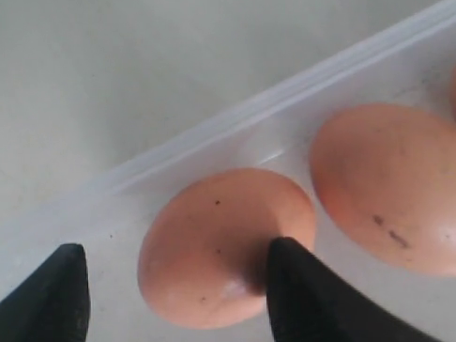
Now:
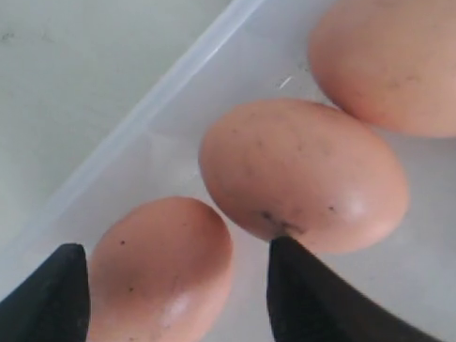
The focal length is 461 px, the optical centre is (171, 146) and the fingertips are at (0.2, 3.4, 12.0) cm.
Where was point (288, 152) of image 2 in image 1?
[431, 171]
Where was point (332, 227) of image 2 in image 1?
[439, 252]
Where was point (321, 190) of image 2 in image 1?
[446, 216]
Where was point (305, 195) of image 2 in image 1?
[429, 216]
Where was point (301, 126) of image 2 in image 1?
[451, 151]
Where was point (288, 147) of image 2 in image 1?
[433, 167]
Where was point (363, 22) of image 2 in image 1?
out of view
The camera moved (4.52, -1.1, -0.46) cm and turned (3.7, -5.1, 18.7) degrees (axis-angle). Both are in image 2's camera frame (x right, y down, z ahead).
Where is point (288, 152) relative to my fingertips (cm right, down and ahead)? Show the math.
Same point in image 1: (431, 171)
Lens distortion: small
Corrected for the turn = (431, 171) rotated by (-3.7, 5.1, -18.7) degrees = (486, 106)
Parallax in x = 486 - 288 = 198 px
Pixels from centre = 486 - 171 = 315 px
Depth = (focal length * move right - pixels from centre * move ahead) / parallax = (461 * 4.52 - 315 * (-0.46)) / 198 = (2083.72 - (-144.9)) / 198 = 2228.62 / 198 = 11.3 cm
Right of the camera = (x - centre x) * depth / focal length = (288 - 171) * 11.3 / 461 = 2.9 cm
Down from the camera = (y - centre y) * depth / focal length = (152 - 146) * 11.3 / 461 = 0.1 cm
Offset = (right, down, depth) - fingertips = (2.9, 0.1, 11.3) - (0.2, 3.4, 12.0) = (2.7, -3.3, -0.7) cm
Would the fingertips close on that exact spot? no
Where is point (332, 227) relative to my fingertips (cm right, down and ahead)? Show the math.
Same point in image 1: (439, 252)
Lens distortion: small
Corrected for the turn = (439, 252) rotated by (-3.7, 5.1, -18.7) degrees = (527, 185)
Parallax in x = 527 - 332 = 195 px
Pixels from centre = 527 - 171 = 356 px
Depth = (focal length * move right - pixels from centre * move ahead) / parallax = (461 * 4.52 - 356 * (-0.46)) / 195 = (2083.72 - (-163.76)) / 195 = 2247.48 / 195 = 11.5 cm
Right of the camera = (x - centre x) * depth / focal length = (332 - 171) * 11.5 / 461 = 4.0 cm
Down from the camera = (y - centre y) * depth / focal length = (227 - 146) * 11.5 / 461 = 2.0 cm
Offset = (right, down, depth) - fingertips = (4.0, 2.0, 11.5) - (0.2, 3.4, 12.0) = (3.8, -1.4, -0.5) cm
Would the fingertips close on that exact spot? maybe
